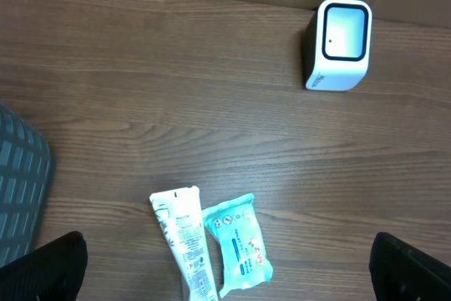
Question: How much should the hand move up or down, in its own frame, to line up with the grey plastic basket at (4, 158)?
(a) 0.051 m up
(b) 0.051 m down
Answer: (b)

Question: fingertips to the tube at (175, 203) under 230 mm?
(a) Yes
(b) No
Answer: (b)

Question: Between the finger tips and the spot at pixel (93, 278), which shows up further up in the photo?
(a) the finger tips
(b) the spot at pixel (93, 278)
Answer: (a)

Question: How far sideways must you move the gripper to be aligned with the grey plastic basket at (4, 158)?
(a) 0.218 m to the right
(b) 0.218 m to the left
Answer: (b)

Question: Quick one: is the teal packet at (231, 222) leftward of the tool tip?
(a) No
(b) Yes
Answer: (a)

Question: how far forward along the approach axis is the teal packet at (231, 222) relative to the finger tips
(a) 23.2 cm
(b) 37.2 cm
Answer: (a)

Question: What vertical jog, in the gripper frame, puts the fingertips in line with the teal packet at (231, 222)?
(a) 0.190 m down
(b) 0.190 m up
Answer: (a)

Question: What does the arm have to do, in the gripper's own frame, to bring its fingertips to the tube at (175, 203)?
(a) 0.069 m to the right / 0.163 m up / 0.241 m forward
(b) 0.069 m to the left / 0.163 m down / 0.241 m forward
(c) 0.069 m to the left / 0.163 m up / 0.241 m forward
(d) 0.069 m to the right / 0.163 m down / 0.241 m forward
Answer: (b)

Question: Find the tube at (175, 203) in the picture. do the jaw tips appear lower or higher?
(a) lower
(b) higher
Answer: (a)

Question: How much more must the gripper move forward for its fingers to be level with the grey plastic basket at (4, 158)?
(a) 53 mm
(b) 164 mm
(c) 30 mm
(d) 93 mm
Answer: (b)

